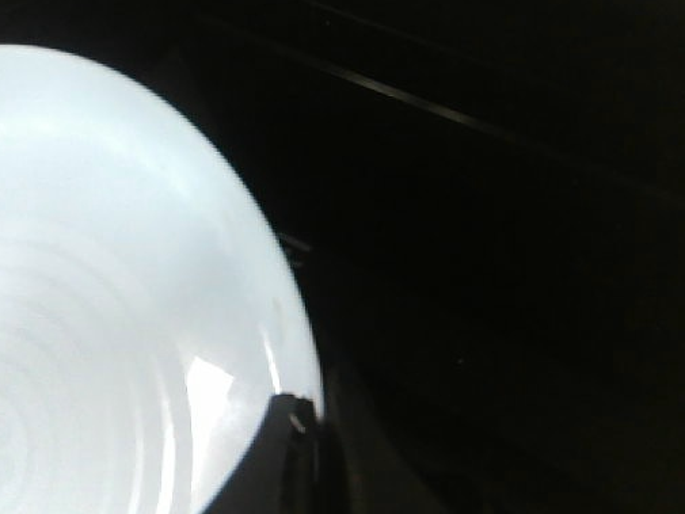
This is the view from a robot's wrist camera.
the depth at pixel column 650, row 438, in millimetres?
184 mm
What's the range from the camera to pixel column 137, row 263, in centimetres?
13.5 cm
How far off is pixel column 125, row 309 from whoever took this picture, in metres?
0.136 m
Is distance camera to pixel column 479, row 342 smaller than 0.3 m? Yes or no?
yes
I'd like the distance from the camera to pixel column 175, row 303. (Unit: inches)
5.2 in
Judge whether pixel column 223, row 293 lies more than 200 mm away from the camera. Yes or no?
no
